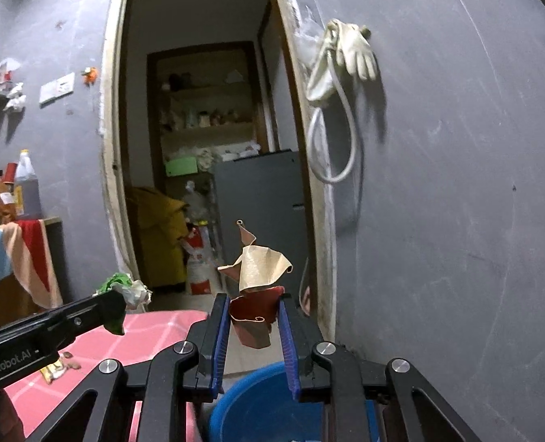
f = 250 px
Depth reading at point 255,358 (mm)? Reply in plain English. Somewhere near 1000 millimeters.
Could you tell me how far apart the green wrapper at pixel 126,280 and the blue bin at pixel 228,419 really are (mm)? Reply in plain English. ~309 millimeters
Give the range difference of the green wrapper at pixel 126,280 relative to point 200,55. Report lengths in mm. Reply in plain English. -1709 millimeters.
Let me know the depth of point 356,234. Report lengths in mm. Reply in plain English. The depth is 894 millimeters.
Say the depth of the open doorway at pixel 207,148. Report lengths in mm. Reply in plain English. Maybe 1982 millimeters.
